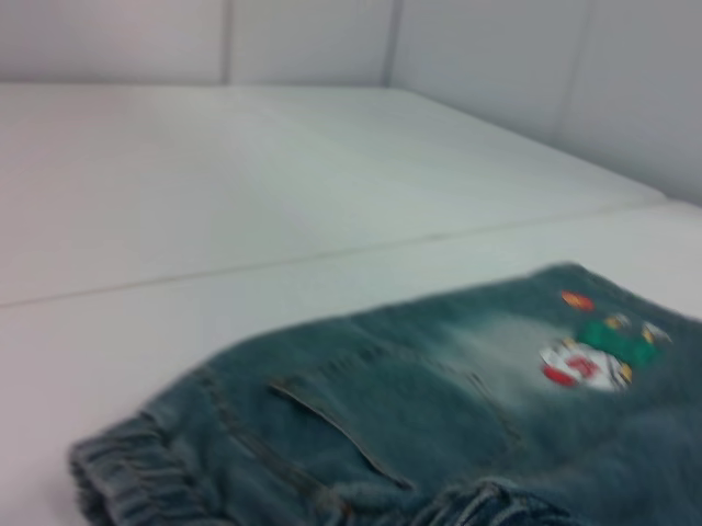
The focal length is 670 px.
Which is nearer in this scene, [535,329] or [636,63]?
[535,329]

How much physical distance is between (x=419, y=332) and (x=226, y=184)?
31.6cm

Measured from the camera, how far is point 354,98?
1.219 metres

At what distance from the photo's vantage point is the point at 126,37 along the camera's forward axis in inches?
38.49

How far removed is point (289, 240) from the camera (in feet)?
1.987

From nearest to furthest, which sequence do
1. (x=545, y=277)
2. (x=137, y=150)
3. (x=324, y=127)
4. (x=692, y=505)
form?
(x=692, y=505) < (x=545, y=277) < (x=137, y=150) < (x=324, y=127)

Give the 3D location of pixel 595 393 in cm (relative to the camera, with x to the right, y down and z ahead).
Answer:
(17.1, 8.7, 45.8)

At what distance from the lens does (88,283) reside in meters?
0.479

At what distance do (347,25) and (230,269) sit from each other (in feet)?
2.735

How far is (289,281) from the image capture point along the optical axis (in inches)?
21.00

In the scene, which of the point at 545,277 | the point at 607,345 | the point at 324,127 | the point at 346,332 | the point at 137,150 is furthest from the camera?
the point at 324,127

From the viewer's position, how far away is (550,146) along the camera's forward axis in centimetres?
114.8

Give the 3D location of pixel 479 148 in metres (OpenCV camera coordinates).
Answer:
(0.211, -0.183, 1.033)

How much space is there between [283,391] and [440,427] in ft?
0.310

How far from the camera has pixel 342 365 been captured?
1.388ft

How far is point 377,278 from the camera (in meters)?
0.565

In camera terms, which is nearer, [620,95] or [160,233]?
[160,233]

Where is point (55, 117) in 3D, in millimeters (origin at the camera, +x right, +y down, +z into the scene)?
(-347, -180, 813)

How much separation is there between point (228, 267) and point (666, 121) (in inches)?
30.20

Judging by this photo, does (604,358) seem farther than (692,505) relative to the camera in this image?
Yes

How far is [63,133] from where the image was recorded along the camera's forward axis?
766 mm

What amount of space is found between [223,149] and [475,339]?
0.445m

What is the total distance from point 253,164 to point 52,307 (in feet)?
1.229
